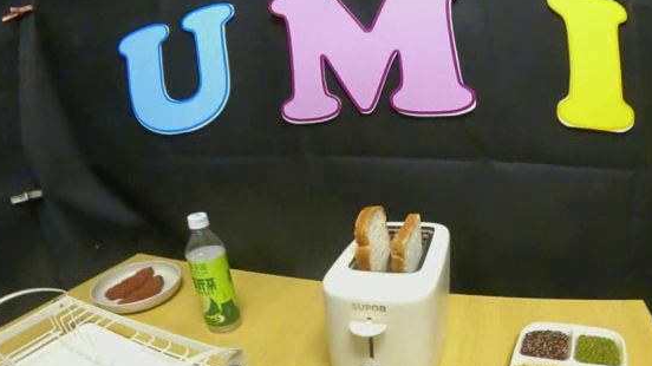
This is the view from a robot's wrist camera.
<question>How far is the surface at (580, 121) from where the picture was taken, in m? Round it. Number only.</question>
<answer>0.56</answer>
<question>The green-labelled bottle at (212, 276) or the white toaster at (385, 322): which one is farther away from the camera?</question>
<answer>green-labelled bottle</answer>
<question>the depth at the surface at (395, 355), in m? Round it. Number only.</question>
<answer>0.36</answer>
